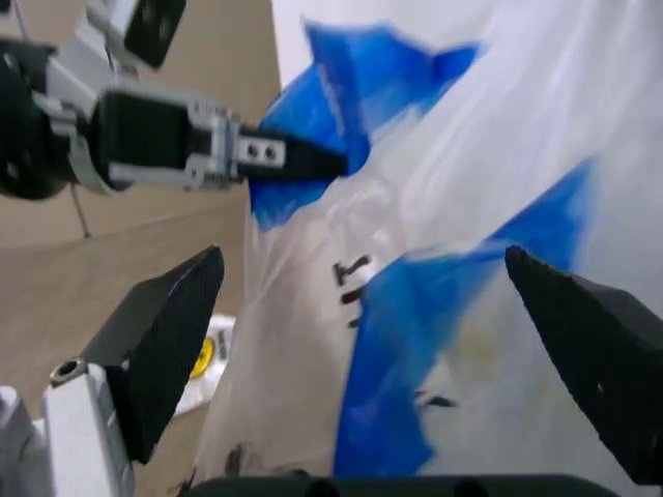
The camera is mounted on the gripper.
Q: From where this photo was taken, how far away is point column 12, row 184? Give it in centimeters. Just the number.
A: 18.3
Q: Of point column 85, row 331 and point column 58, row 170, which sits deeper in the scene?
A: point column 85, row 331
Q: Compute the depth of point column 171, row 170 in camera coordinates. Give it in centimeters. Just the number.
A: 17.1
Q: In terms of distance from the camera, does point column 37, row 84 exceed point column 206, row 64?
A: no
Q: What's the length of the vector from point column 171, row 170 to point column 58, row 170? Give it in centimeters. Just the number.
A: 6.9
